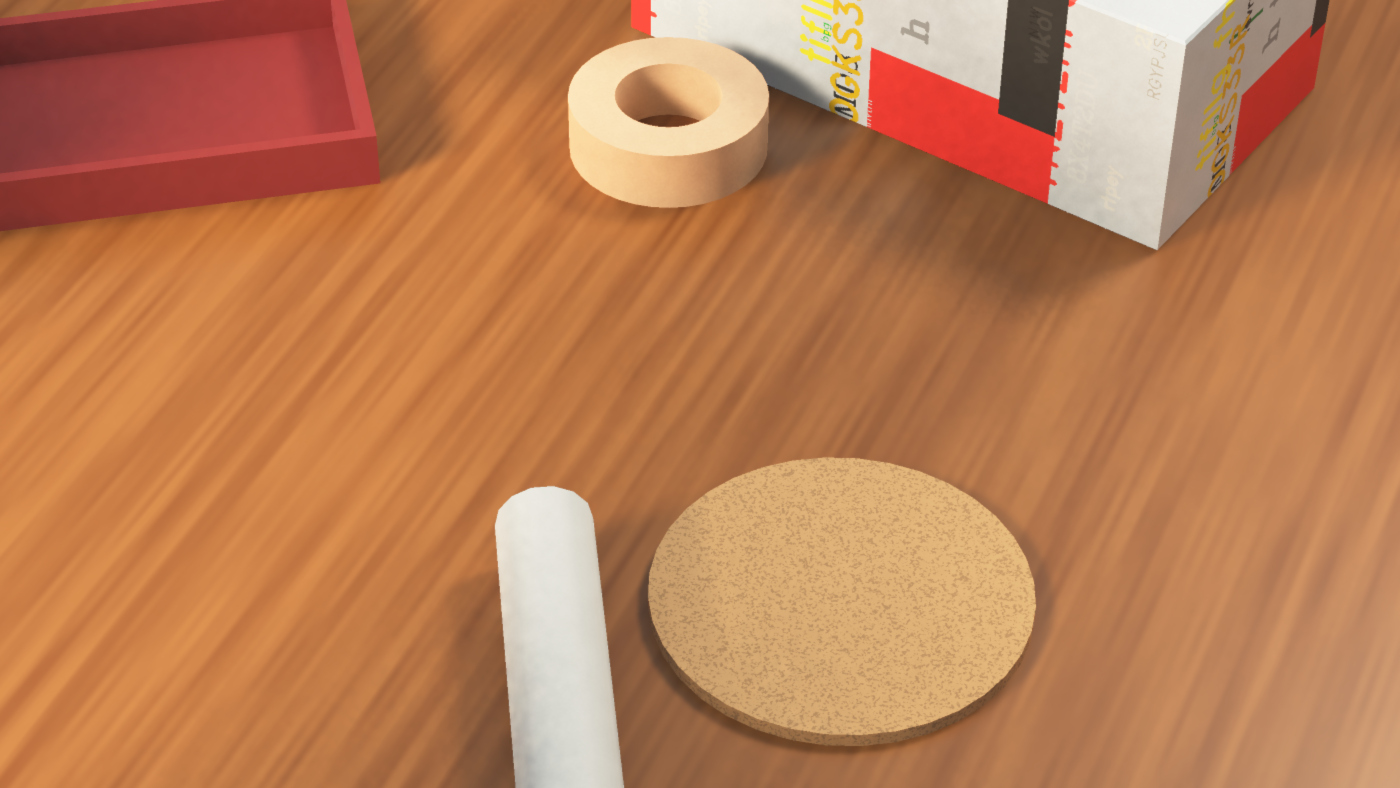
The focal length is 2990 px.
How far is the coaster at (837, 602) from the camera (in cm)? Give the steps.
Physical span ≈ 9.7 cm
Edges: (648, 602), (1035, 602)
Span in pixels = 1035 − 648 = 387 px
Depth = focal length × physical span ÷ span in pixels = 2990 × 9.7 ÷ 387 = 74.9 cm
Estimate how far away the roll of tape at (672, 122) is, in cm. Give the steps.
Physical span ≈ 5.8 cm
Edges: (569, 122), (767, 122)
Span in pixels = 767 − 569 = 198 px
Depth = focal length × physical span ÷ span in pixels = 2990 × 5.8 ÷ 198 = 87.6 cm
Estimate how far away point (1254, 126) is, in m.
0.889
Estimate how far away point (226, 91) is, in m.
0.913
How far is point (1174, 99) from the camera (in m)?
0.827
